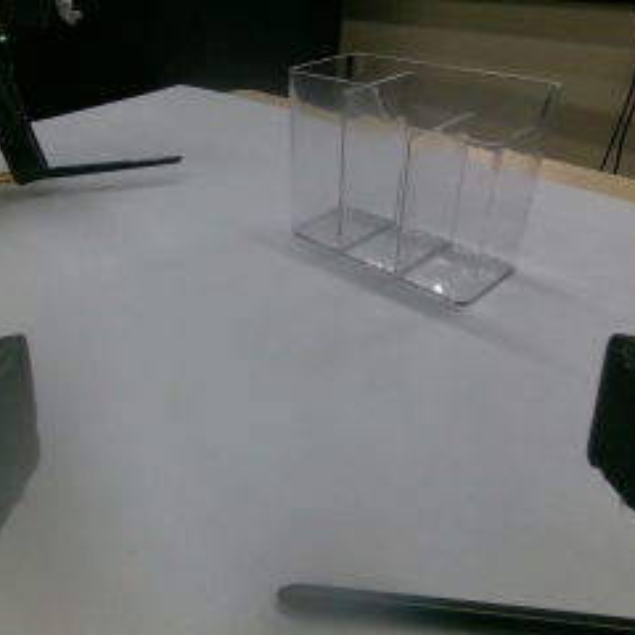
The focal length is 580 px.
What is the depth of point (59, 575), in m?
0.180
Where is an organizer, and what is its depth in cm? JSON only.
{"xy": [416, 136], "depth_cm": 27.0}
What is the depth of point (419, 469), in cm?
20.8
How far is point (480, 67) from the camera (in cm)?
151.7
